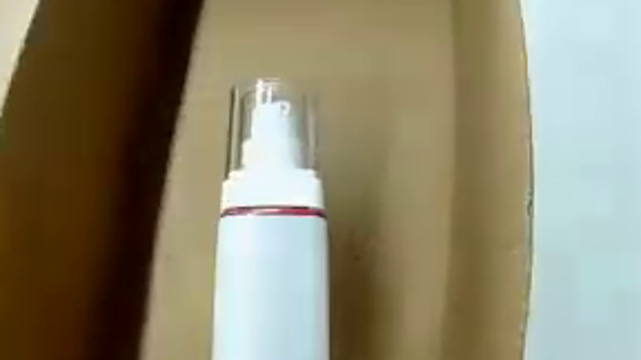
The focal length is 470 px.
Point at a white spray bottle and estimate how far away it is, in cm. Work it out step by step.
Pixel: (270, 294)
Endpoints: (214, 307), (328, 305)
Size in pixels = √((328 - 214)² + (307 - 305)²) = 114 px
Physical size ≈ 2.7 cm
Depth = focal length × physical size / size in pixels = 470 × 2.7 / 114 = 11.1 cm
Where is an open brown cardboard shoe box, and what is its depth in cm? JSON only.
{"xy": [390, 72], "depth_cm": 20.8}
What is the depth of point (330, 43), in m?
0.216
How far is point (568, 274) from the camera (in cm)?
17.6
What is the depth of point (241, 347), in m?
0.101
